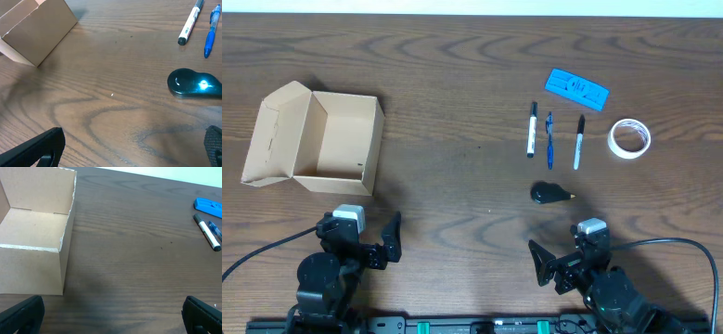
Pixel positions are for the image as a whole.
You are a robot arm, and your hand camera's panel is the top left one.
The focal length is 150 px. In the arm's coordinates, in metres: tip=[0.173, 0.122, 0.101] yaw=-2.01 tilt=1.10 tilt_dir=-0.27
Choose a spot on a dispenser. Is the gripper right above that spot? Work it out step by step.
Dispenser: pixel (199, 86)
Going straight down, the gripper lands at: (162, 165)
Error right in the image ≈ 0.063 m
Error up in the image ≈ 0.092 m
Image right, in the arm's axes = (cos(yaw), sin(yaw)) = (cos(-2.01), sin(-2.01)) = (-0.425, -0.905)
Image up, in the arm's axes = (-sin(yaw), cos(yaw)) = (0.905, -0.425)
Move = error right × image right + error up × image up = 0.063 × (-0.425, -0.905) + 0.092 × (0.905, -0.425) = (0.056, -0.096) m
New position = tip + move = (0.173, 0.122) + (0.056, -0.096) = (0.229, 0.026) m
Distance to move = √(0.056² + (-0.096)²) = 0.111 m
Lined up (within 0.02 m)? 0.111 ≥ 0.02, so no
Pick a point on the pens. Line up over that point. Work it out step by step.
Pens: pixel (212, 31)
Going straight down, the gripper lands at: (162, 165)
Error right in the image ≈ 0.113 m
Error up in the image ≈ 0.203 m
Image right, in the arm's axes = (cos(yaw), sin(yaw)) = (cos(-2.01), sin(-2.01)) = (-0.425, -0.905)
Image up, in the arm's axes = (-sin(yaw), cos(yaw)) = (0.905, -0.425)
Move = error right × image right + error up × image up = 0.113 × (-0.425, -0.905) + 0.203 × (0.905, -0.425) = (0.136, -0.189) m
New position = tip + move = (0.173, 0.122) + (0.136, -0.189) = (0.309, -0.067) m
Distance to move = √(0.136² + (-0.189)²) = 0.233 m
Lined up before moving (within 0.02 m)? 0.233 ≥ 0.02, so no
